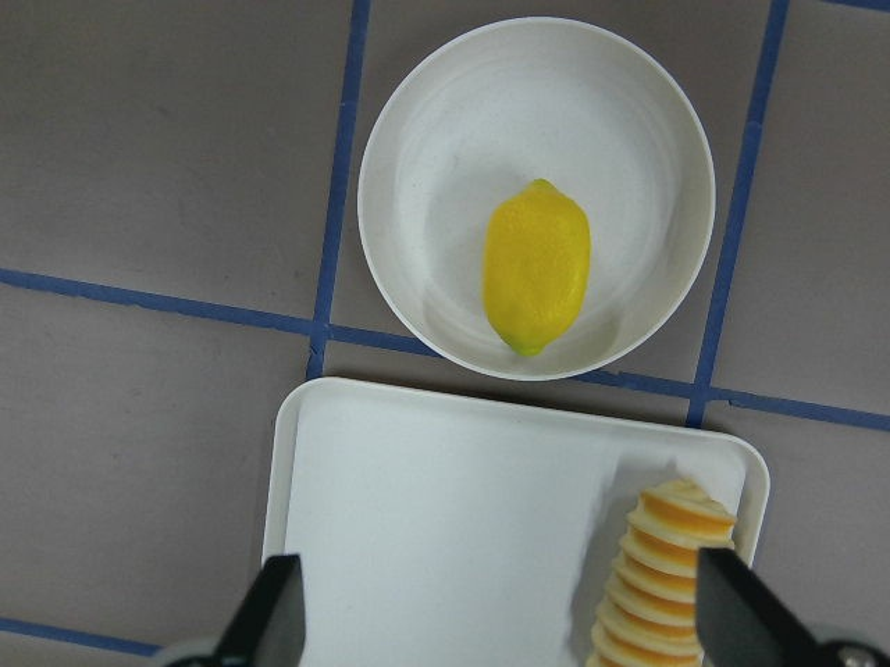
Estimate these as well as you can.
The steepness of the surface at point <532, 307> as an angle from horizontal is 18 deg.
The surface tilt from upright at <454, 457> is 89 deg.
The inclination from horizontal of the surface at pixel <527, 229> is 21 deg.
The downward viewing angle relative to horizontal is 80 deg.
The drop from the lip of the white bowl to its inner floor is 0.024 m.
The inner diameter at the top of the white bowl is 0.190 m.
